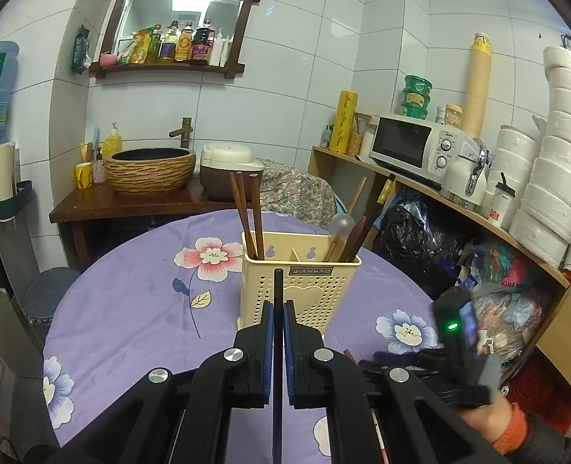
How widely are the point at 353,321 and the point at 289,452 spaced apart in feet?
0.85

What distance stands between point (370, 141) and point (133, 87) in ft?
3.94

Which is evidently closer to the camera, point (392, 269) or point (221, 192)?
point (392, 269)

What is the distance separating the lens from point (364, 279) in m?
0.53

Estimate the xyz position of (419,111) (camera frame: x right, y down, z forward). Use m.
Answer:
(0.630, -0.575, 0.918)

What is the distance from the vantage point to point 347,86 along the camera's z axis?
4.265ft

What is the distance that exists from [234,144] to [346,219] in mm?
697

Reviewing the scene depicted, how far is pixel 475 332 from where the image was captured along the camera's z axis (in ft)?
0.59

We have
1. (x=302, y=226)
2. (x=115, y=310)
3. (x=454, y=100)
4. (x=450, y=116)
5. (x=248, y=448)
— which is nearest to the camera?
(x=248, y=448)

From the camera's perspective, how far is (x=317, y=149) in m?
1.36

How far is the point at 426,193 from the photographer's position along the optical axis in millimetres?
765

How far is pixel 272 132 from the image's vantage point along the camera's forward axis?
4.148 ft

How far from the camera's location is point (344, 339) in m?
0.36

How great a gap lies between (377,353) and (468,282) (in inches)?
19.48

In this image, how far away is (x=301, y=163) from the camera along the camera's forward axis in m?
1.43

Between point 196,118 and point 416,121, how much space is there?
1019mm

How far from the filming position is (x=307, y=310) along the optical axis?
308 mm

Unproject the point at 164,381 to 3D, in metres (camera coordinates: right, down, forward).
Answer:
(-0.037, 0.046, 0.058)

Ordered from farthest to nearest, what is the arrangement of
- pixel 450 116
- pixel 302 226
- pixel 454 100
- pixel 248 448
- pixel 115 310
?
pixel 454 100 → pixel 450 116 → pixel 302 226 → pixel 115 310 → pixel 248 448

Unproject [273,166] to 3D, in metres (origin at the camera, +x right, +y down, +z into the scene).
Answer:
(-0.052, -0.294, 1.064)

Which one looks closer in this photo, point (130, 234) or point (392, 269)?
point (392, 269)

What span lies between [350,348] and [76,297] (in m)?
0.48
